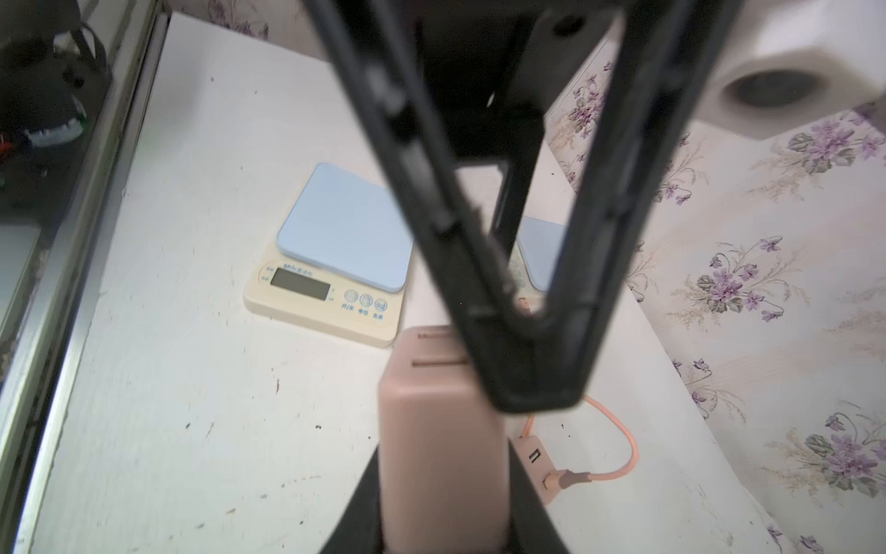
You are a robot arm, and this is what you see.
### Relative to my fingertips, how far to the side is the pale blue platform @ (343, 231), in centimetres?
10.8 left

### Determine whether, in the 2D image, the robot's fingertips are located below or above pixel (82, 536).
Above.

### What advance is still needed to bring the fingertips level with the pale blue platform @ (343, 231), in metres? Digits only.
0.240

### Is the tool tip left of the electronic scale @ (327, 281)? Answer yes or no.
No.

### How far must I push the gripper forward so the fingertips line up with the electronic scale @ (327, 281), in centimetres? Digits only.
19.7

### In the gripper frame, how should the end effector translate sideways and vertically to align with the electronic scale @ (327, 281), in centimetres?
11.4 left, 4.9 down

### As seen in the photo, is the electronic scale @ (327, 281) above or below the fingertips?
Above.

